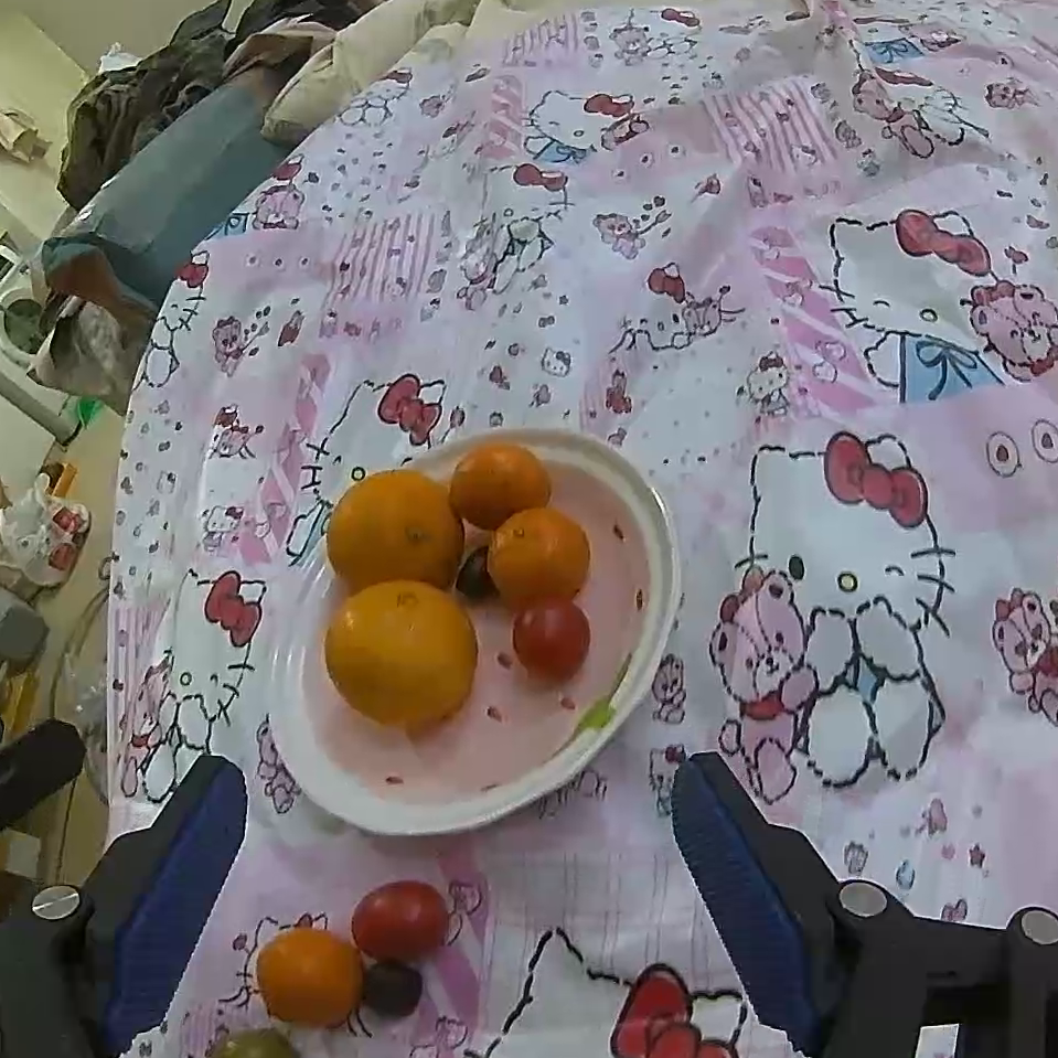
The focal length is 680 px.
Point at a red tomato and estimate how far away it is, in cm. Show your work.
Position in the image: (549, 636)
Edge pixels: (552, 598), (552, 680)
Size in the image = 680 - 598 = 82 px
True size ≈ 3.1 cm
Distance from the camera = focal length × true size / size in the image = 680 × 3.1 / 82 = 25.7 cm
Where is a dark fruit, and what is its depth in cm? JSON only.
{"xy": [389, 984], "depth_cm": 22.4}
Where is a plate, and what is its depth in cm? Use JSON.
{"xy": [519, 740], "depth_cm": 26.1}
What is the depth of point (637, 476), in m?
0.270
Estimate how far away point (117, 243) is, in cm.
46.2
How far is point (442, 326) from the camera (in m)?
0.419
